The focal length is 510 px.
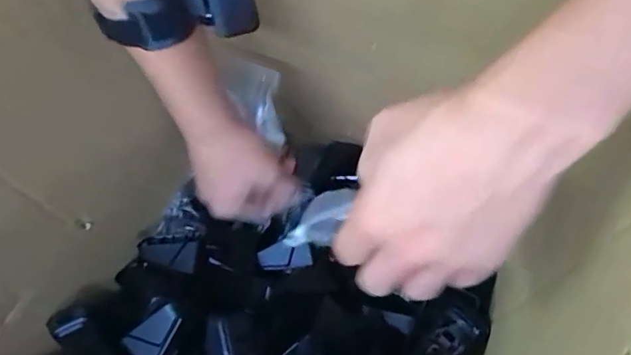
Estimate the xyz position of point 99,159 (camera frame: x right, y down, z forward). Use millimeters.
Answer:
(-189, -16, 450)

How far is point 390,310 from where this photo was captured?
0.493 meters

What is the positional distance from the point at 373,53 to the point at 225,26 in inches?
5.12

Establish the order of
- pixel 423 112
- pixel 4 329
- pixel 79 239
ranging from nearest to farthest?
pixel 423 112
pixel 4 329
pixel 79 239

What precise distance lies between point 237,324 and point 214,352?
0.116ft

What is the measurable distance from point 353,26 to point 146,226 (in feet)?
1.031

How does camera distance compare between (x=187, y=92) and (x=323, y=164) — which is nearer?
(x=187, y=92)

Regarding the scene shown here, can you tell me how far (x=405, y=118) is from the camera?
0.239m

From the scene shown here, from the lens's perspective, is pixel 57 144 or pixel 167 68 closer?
pixel 167 68

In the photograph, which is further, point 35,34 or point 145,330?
point 145,330

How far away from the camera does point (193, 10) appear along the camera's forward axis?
0.343 m

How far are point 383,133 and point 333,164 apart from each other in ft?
1.097

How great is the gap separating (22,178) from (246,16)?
0.680 feet

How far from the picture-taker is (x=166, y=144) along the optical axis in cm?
52.6

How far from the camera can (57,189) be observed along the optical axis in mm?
424

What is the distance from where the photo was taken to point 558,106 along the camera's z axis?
20.2 centimetres

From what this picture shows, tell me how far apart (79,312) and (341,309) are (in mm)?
241

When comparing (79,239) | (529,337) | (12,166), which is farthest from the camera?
(79,239)

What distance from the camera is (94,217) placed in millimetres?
480

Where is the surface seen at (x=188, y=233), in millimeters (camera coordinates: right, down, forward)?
(-143, 63, 580)

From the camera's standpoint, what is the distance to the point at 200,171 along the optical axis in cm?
43.5

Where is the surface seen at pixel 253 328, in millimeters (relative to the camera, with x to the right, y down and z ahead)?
(-58, 140, 486)

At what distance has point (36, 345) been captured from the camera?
0.474m
